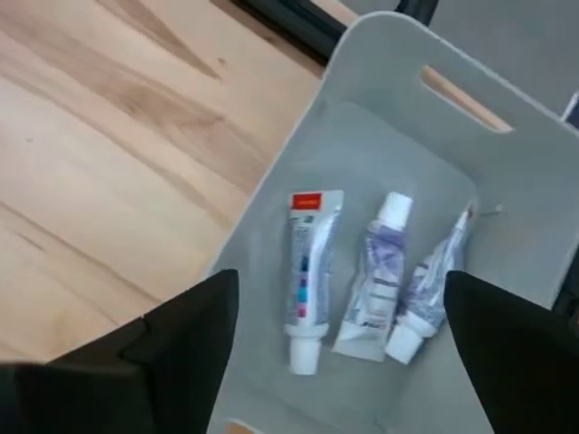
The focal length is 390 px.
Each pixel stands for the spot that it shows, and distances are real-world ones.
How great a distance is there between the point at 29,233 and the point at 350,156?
0.188m

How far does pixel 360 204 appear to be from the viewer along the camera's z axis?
24.2cm

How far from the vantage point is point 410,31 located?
17.4cm

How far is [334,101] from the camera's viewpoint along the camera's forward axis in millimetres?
244

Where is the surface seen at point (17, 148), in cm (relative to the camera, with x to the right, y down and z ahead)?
(-15.1, -3.8, 22.2)

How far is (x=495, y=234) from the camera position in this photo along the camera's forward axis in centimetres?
22.4

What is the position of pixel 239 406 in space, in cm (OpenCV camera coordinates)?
(-2.5, 9.4, 19.3)

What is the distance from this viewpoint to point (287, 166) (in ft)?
0.783

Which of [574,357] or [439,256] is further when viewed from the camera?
[439,256]

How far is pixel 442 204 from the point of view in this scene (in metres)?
0.248

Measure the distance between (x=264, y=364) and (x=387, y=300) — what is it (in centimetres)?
8.0

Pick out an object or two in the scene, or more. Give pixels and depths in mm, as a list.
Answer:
- grey bin (402,72): 200 mm

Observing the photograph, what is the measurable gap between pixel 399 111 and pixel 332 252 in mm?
93

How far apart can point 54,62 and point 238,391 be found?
214mm

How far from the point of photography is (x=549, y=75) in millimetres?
1146

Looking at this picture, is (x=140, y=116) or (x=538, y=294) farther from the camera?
(x=140, y=116)

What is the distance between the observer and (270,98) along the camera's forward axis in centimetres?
24.4

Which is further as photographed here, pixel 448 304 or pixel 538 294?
pixel 538 294
